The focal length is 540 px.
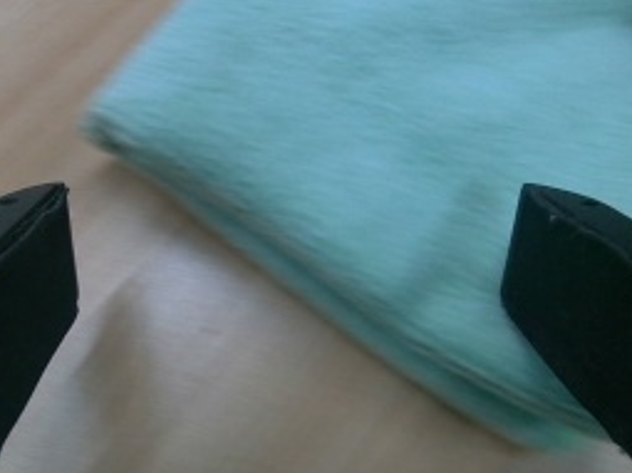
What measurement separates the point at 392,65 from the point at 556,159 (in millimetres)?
38

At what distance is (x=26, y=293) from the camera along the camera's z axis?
0.076 meters

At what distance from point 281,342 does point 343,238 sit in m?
0.030

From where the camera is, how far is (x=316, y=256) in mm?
100

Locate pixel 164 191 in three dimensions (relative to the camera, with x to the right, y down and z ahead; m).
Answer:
(-0.036, -0.011, 0.124)

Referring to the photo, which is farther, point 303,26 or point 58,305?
point 303,26

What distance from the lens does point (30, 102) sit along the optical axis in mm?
129

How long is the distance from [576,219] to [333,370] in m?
0.055

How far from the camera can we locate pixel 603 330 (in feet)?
0.264

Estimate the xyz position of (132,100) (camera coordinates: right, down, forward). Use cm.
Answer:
(-3.6, -2.7, 10.1)

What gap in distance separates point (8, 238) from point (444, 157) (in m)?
0.080

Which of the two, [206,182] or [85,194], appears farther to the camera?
[85,194]

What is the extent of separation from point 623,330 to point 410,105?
0.058 metres

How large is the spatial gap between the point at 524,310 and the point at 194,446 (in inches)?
2.63

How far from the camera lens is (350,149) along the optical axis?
0.348ft

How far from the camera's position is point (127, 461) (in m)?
0.103

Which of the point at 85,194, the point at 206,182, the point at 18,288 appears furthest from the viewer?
the point at 85,194

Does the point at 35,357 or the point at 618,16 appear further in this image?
the point at 618,16

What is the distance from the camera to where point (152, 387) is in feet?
0.355

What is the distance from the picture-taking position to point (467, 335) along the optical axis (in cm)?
9.8

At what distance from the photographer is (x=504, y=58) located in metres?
0.123

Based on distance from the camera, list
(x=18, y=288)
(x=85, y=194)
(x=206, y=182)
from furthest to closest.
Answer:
(x=85, y=194) → (x=206, y=182) → (x=18, y=288)

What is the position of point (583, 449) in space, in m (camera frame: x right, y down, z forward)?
(0.053, 0.043, 0.115)
